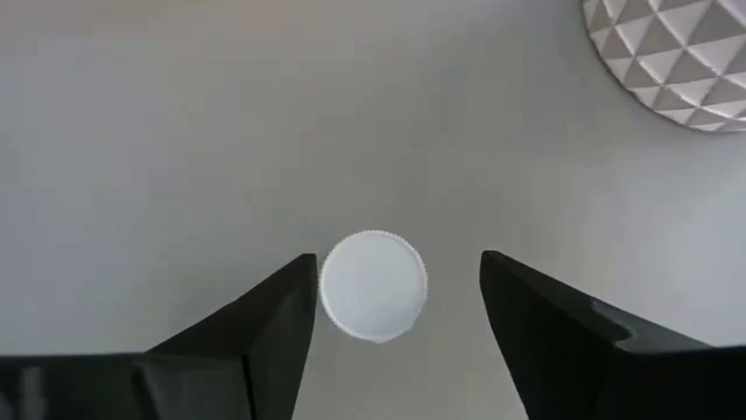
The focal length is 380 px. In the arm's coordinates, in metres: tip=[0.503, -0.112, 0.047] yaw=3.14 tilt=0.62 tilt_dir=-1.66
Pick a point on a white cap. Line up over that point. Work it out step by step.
White cap: pixel (373, 286)
Spot straight below the gripper: (407, 271)
Error right in the picture ≈ -0.011 m
Error up in the picture ≈ -0.006 m
Picture right, in the arm's axes = (cos(yaw), sin(yaw)) = (cos(3.14), sin(3.14)) = (-1.000, 0.002)
Picture up, in the arm's axes = (-sin(yaw), cos(yaw)) = (-0.002, -1.000)
Move = error right * picture right + error up * picture up = -0.011 * (-1.000, 0.002) + (-0.006) * (-0.002, -1.000) = (0.011, 0.006) m
Target = tip + move = (0.503, -0.112) + (0.011, 0.006) = (0.514, -0.106) m
Distance to move = sqrt(0.011^2 + 0.006^2) = 0.013 m
Already lined up (within 0.02 m)? 0.013 < 0.02, so yes
